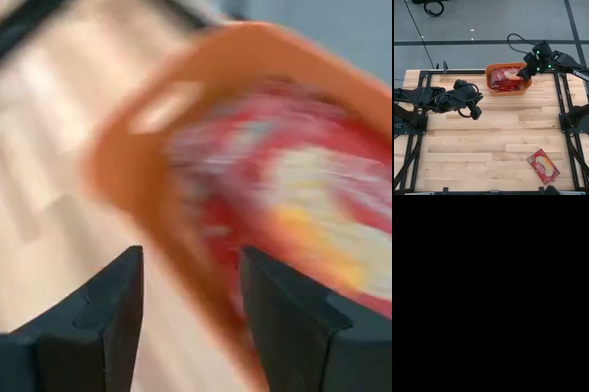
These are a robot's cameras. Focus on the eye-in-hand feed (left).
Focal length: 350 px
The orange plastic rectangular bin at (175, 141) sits 197mm from the gripper's fingertips.
